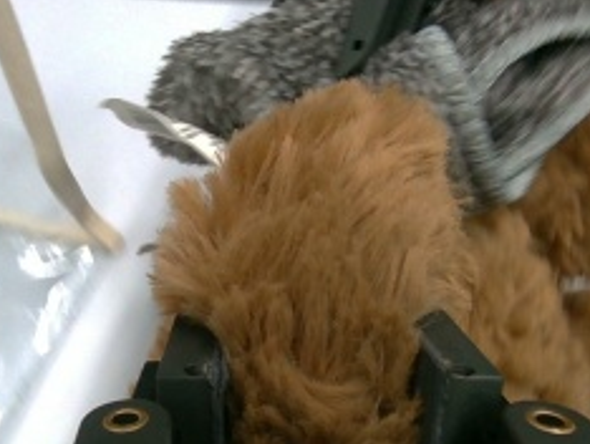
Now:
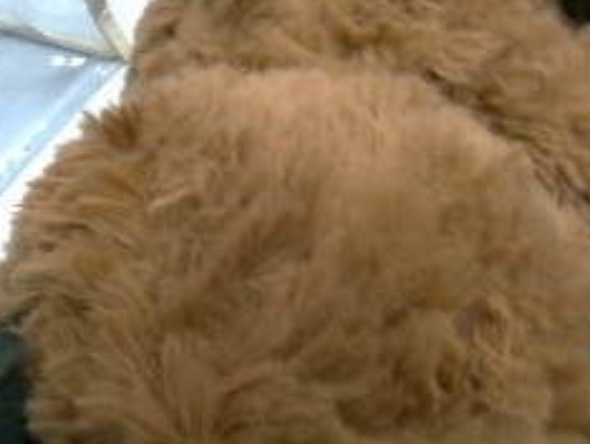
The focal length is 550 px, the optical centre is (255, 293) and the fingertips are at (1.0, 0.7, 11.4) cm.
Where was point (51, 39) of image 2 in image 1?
[34, 230]
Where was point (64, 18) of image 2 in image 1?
[40, 213]
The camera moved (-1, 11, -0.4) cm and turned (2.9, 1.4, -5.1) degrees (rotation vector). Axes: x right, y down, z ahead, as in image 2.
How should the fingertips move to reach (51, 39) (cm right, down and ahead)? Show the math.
Same point in image 1: (34, 230)
Lens distortion: small
Without the rotation = (34, 230) rotated by (-2.9, -1.4, 5.1) degrees = (25, 237)
Disparity in y = 237 - 39 = 198 px
Pixels from centre = 237 - 293 = -56 px
Depth = (focal length * move down - pixels from centre * move ahead) / disparity = (550 * 11 - (-56) * (-0.4)) / 198 = (6050 - 22.4) / 198 = 6027.6 / 198 = 30.4 cm
Right of the camera = (x - centre x) * depth / focal length = (51 - 255) * 30.4 / 550 = -11.3 cm
Down from the camera = (y - centre y) * depth / focal length = (39 - 293) * 30.4 / 550 = -14.0 cm
From the fingertips = (right, down, depth) - fingertips = (-11.3, -14.0, 30.4) - (1.0, 0.7, 11.4) = (-12.3, -14.7, 19.0) cm
Between the fingers? no
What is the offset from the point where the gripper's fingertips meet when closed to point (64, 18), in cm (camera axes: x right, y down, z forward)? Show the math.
Same point in image 1: (40, 213)
Lens distortion: small
Without the rotation = (40, 213) rotated by (-2.9, -1.4, 5.1) degrees = (33, 221)
Disparity in y = 221 - 18 = 203 px
Pixels from centre = 221 - 293 = -72 px
Depth = (focal length * move down - pixels from centre * move ahead) / disparity = (550 * 11 - (-72) * (-0.4)) / 203 = (6050 - 28.8) / 203 = 6021.2 / 203 = 29.7 cm
Right of the camera ~ -10.4 cm
Down from the camera ~ -15.0 cm
From the fingertips = (right, down, depth) - fingertips = (-10.4, -15.0, 29.7) - (1.0, 0.7, 11.4) = (-11.4, -15.7, 18.3) cm
Between the fingers? no
